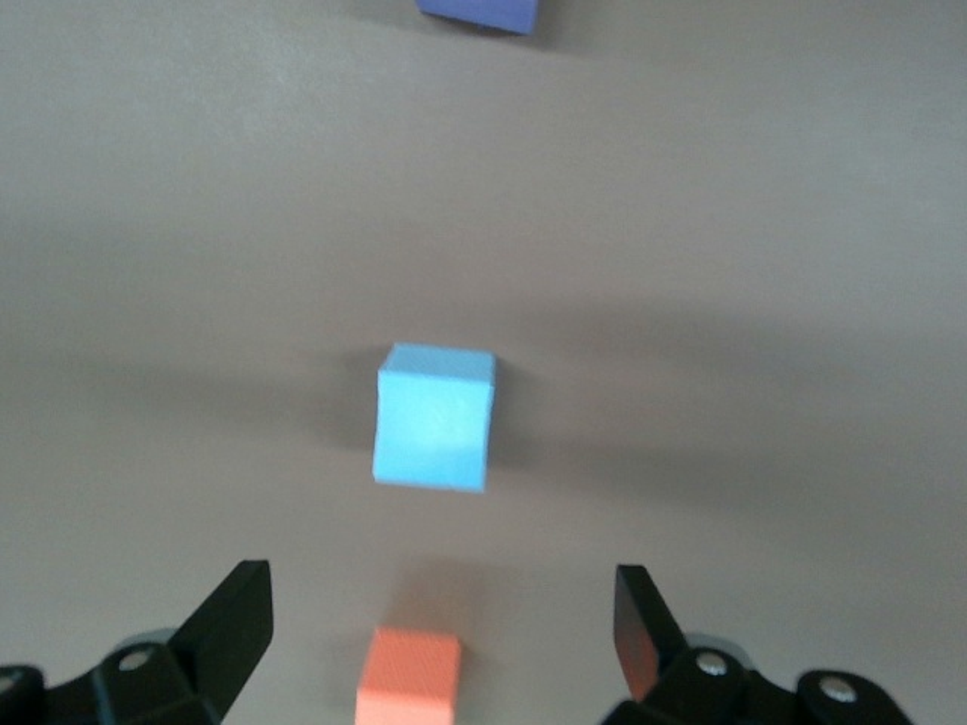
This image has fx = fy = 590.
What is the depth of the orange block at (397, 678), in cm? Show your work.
Physical size ≈ 6.4 cm
Edge pixels: (361, 675), (459, 684)
Size in the image = √((459 - 361)² + (684 - 675)²) = 98 px
Depth = focal length × physical size / size in the image = 590 × 6.4 / 98 = 38.5 cm
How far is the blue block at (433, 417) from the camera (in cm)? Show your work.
Physical size ≈ 6.0 cm
Edge pixels: (376, 411), (491, 423)
Size in the image = √((491 - 376)² + (423 - 411)²) = 116 px
Depth = focal length × physical size / size in the image = 590 × 6.0 / 116 = 30.5 cm
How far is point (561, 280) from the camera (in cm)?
34.3
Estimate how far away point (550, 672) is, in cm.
42.4
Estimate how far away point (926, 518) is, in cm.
38.4
